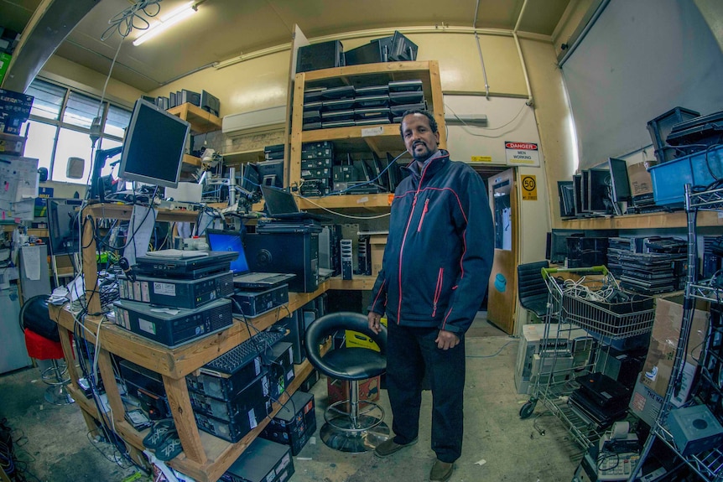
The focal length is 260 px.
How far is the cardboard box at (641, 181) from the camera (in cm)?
176.9
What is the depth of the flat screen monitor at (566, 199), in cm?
251.6
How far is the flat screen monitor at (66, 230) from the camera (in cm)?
145.6
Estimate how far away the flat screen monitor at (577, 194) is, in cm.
229.9
